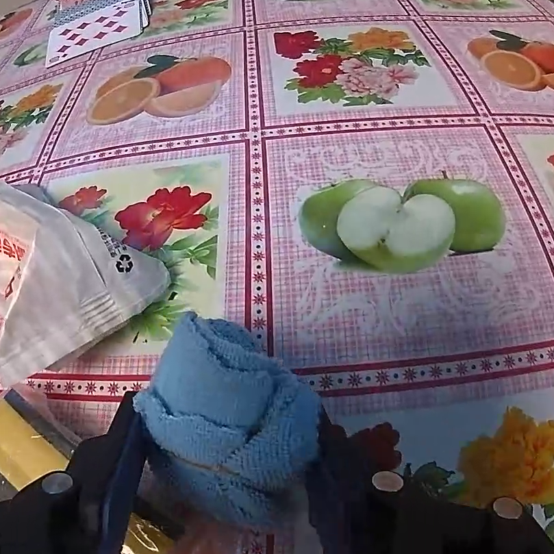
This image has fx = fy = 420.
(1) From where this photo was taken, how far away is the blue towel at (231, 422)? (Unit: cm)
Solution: Estimated at 9.1 centimeters.
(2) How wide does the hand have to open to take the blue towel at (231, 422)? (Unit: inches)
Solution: It measures about 1.7 inches.
